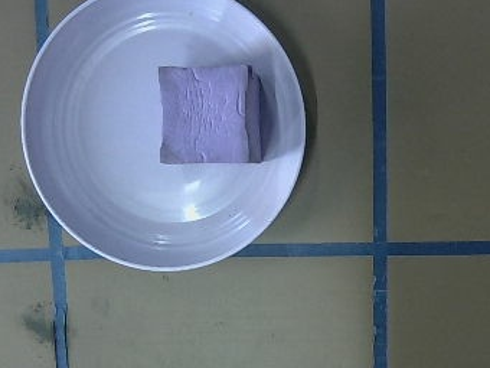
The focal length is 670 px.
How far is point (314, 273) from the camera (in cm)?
48.4
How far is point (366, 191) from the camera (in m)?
0.475
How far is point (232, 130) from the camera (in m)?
0.416
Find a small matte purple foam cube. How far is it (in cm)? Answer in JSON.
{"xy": [211, 104], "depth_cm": 41.6}
